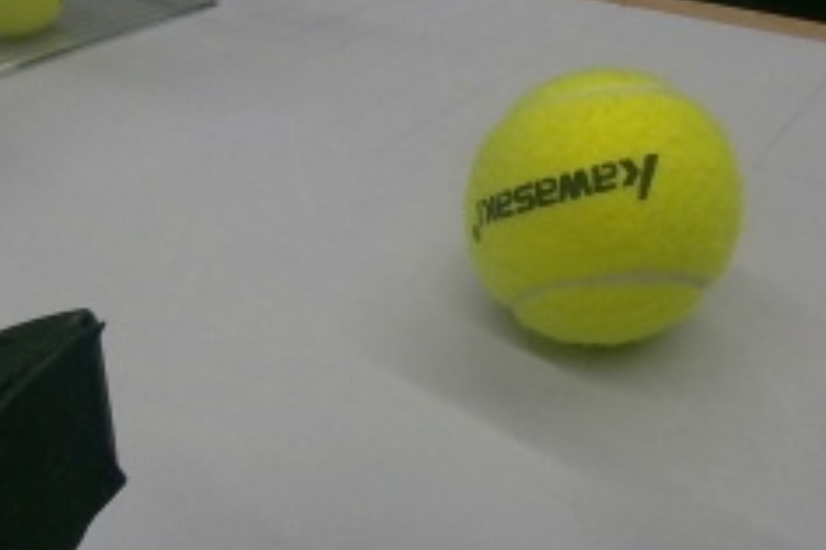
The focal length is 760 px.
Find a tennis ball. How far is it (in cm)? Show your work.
Location: (603, 190)
Opposite edges: (603, 71), (603, 345)
Apparent span = 345 - 71 = 274 px
Real span ≈ 6.1 cm
Depth = focal length · real span / apparent span = 760 · 6.1 / 274 = 16.9 cm
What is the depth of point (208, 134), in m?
0.30
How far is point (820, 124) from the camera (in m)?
0.30
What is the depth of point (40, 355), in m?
0.07
